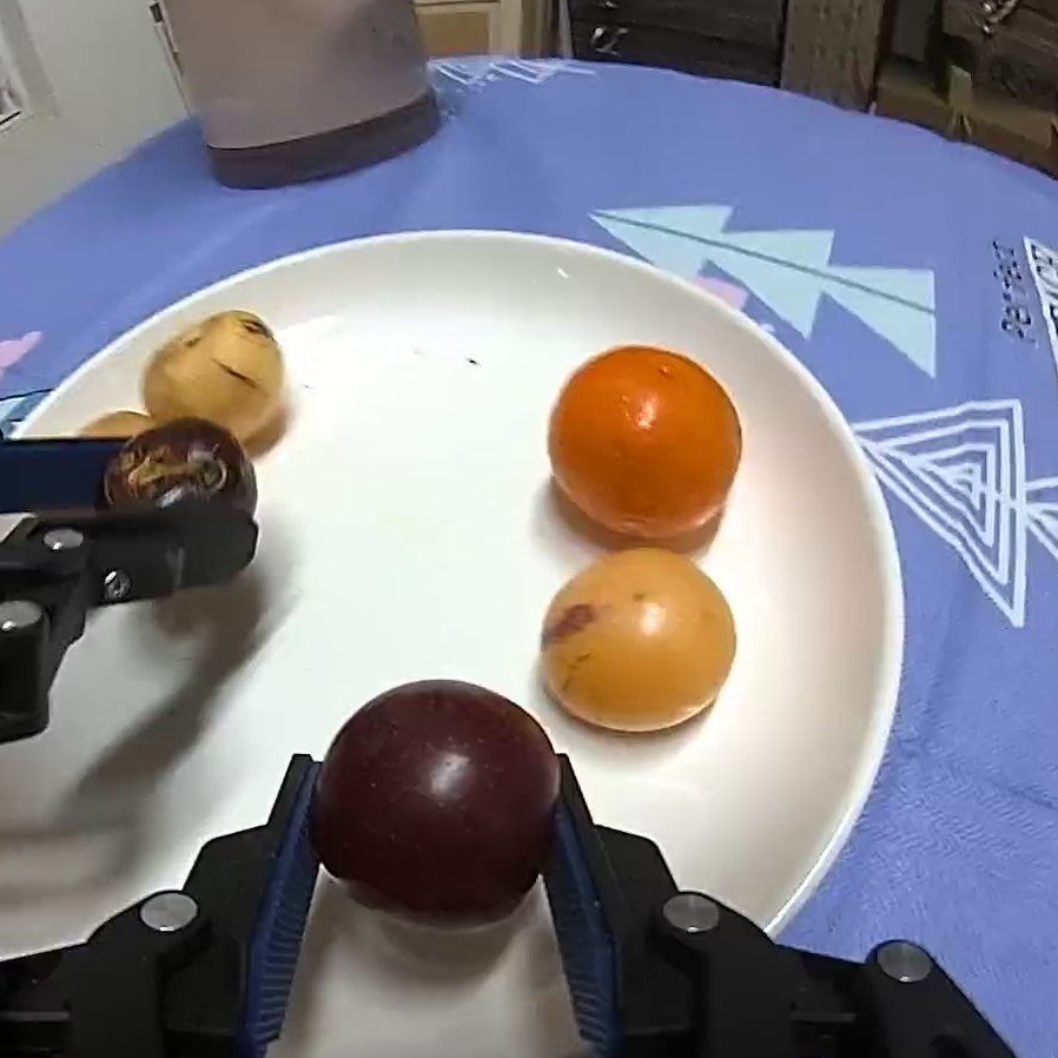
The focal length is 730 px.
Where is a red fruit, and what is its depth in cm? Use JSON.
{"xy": [434, 802], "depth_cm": 9.4}
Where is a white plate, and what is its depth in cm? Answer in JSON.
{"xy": [421, 548], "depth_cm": 19.2}
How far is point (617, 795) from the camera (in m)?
0.14
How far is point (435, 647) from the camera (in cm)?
17.5
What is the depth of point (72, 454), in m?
0.16
